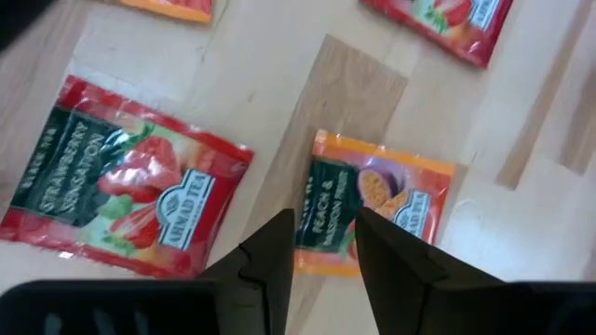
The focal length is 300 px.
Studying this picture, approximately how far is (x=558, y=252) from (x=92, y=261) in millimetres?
248

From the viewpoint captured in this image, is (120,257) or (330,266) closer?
(120,257)

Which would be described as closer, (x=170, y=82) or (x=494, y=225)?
(x=170, y=82)

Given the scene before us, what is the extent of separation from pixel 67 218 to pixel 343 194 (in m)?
0.113

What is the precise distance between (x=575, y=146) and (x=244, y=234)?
195 millimetres

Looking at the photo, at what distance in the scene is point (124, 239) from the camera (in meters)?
0.121

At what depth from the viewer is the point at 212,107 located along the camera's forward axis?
126mm

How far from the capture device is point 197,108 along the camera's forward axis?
12.5 centimetres

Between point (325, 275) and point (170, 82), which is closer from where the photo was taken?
point (170, 82)

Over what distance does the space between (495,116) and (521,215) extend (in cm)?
6.0

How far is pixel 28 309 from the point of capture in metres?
0.035

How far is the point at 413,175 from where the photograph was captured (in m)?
0.151

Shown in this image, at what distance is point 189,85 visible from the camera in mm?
123

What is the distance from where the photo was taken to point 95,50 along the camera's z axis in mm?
114

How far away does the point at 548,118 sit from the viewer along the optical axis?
6.62 inches

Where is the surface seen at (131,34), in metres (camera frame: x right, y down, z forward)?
(-0.066, -0.053, 0.117)

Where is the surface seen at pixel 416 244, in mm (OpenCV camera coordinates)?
(29, 19, 75)

